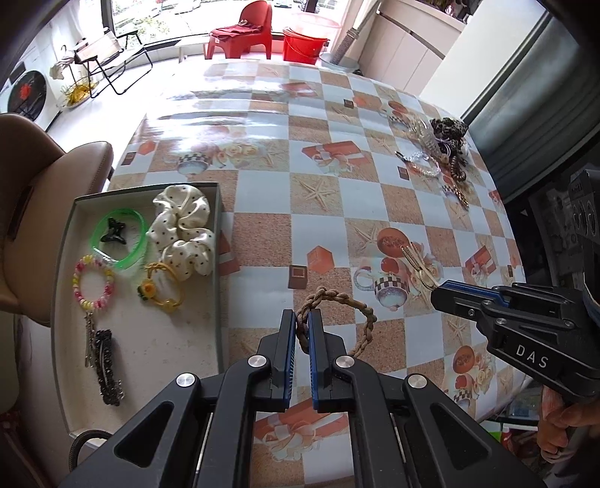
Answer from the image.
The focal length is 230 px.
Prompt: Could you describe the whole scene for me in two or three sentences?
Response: A black gripper holds a brown braided band above a table with a checkered, patterned cloth, and a second gripper is at the right with a person's hand beside it. A shallow tray on the left holds a dotted scrunchie, a green ring, a beaded bracelet and other accessories, while more accessories lie in a pile at the far right of the table. In the bright background there are chairs, including a small red one, and a red bucket.

Prompt: Distance of the point at (334, 430) from the lens? Use centimetres.
Response: 19.3cm.

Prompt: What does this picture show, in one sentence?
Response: It shows black grippers working over a checkered tablecloth, one of them holding a braided band near a tray of bracelets and hair accessories.

Prompt: Work out how far the white dotted scrunchie at (184, 229) is from the camera's viewpoint. Use centimetres.
Response: 20.5cm.

Prompt: Pick the nearer of the checkered tablecloth at (300, 188) and the grey tray at (168, 350).
Response: The grey tray.

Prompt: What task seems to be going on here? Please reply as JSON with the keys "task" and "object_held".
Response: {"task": "sorting hair ties and bracelets into a tray", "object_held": "brown braided band"}

